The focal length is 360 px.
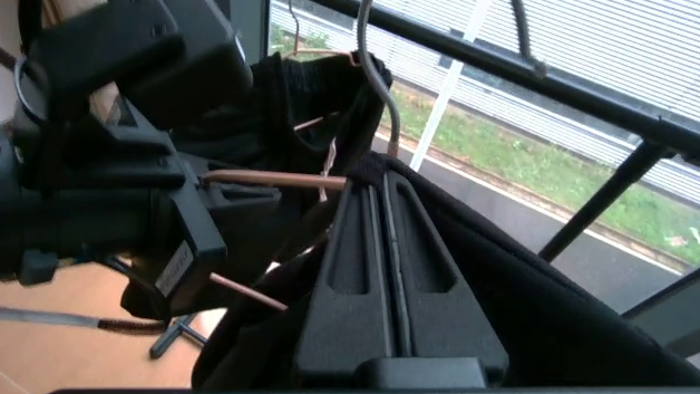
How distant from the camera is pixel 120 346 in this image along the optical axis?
115.8 centimetres

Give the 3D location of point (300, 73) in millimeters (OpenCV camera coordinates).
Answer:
(-74, -186, 542)

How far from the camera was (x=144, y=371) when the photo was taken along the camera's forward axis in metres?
1.13

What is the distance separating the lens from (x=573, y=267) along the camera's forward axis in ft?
4.19

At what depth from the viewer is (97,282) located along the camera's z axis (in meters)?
1.28

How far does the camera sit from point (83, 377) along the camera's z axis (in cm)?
107.8

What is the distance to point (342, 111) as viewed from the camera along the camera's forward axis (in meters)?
0.58

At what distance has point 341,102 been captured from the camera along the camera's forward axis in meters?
0.58

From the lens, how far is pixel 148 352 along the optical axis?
1165 mm

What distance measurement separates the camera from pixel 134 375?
111.1 centimetres

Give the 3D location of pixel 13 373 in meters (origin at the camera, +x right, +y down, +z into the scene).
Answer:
(-0.991, 0.520, 1.049)

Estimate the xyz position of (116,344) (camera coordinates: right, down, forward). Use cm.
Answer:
(-75.9, 48.0, 115.9)
